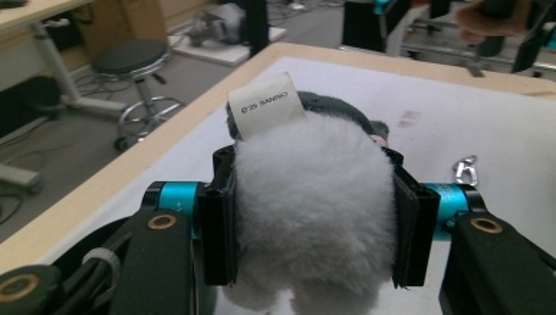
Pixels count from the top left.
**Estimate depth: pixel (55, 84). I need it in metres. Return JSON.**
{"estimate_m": 0.213}

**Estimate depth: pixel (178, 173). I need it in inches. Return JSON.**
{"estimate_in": 16.4}

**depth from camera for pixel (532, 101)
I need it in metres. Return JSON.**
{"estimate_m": 0.500}

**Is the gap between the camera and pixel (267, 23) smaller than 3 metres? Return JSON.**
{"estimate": true}

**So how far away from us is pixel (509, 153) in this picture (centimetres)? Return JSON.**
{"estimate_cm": 40.9}

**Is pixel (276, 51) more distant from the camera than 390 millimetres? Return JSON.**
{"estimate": true}

